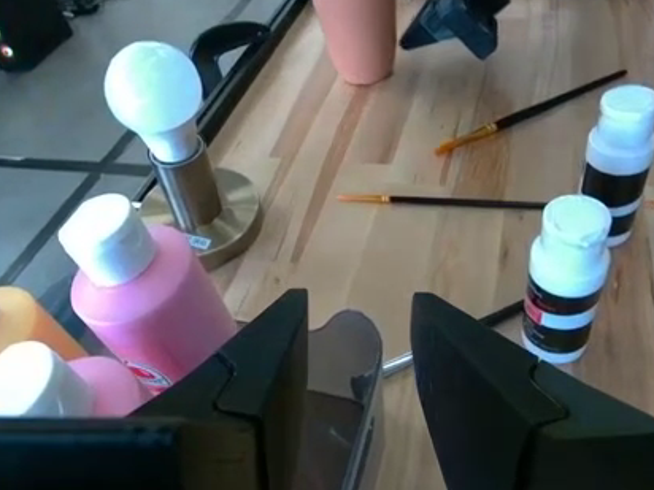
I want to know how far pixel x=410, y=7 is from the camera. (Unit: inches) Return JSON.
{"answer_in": 23.9}
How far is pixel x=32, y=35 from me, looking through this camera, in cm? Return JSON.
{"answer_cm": 296.0}
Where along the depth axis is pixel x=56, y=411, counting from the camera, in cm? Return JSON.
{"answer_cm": 13.8}
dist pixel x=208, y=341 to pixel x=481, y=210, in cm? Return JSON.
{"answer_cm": 23.3}
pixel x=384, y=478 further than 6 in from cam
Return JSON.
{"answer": true}
